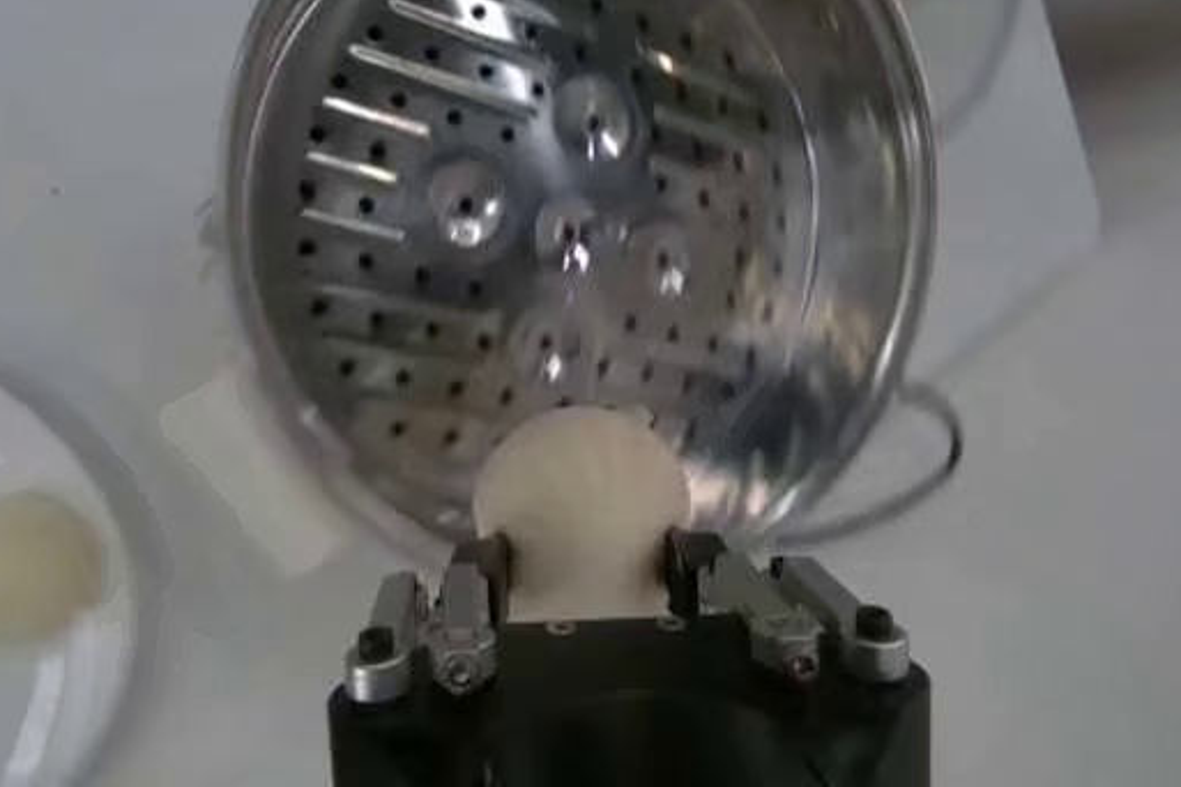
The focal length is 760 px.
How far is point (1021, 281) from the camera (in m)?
0.680
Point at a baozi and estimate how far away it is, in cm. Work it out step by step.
Location: (578, 493)
Edge pixels: (475, 513), (687, 513)
Size in pixels = 687 - 475 = 212 px
Physical size ≈ 6.3 cm
Distance = focal length * physical size / size in pixels = 760 * 6.3 / 212 = 22.6 cm
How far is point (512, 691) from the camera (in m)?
0.143
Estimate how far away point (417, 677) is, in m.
0.148
